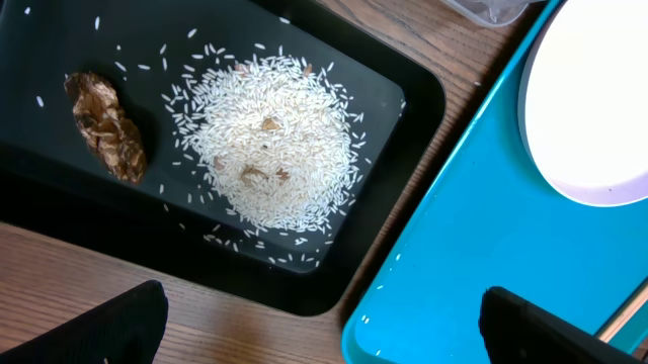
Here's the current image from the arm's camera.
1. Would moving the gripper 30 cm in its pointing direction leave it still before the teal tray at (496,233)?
nope
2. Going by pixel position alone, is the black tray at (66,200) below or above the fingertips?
above
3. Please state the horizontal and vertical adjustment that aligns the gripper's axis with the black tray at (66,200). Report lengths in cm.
left by 17.2 cm and down by 3.4 cm
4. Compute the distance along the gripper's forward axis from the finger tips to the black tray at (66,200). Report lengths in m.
0.118 m
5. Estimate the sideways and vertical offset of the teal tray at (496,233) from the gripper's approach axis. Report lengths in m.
right by 0.149 m and down by 0.092 m
